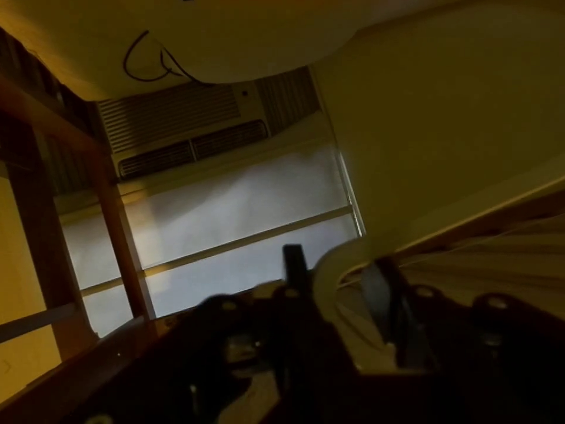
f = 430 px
- What distance separates the spot at pixel (x=116, y=237) from the camera, in mm? Roughly is fine. Number only.
= 1106
- The spot at pixel (x=143, y=245) is how far from the camera, in mm? Roughly is fine. Number only.
= 1194
- Which one is farther, camera-wise: the spot at pixel (x=72, y=70) or the spot at pixel (x=339, y=21)?
= spot at pixel (x=72, y=70)
- distance from camera to the spot at pixel (x=109, y=182), in mm? Roughly is fine. Number only.
= 1138
- Less than 2000 millimetres between the lens and the spot at pixel (x=285, y=239)? Return a boolean.
= true
- Estimate the distance between the camera and the spot at pixel (x=551, y=201). Answer in mm. Roughly is fine. Number only.
= 1206
- Roughly how far is the spot at pixel (x=109, y=182) from the spot at pixel (x=116, y=237) in the actual scene, in mm? Roughly is fine. Number only.
= 151
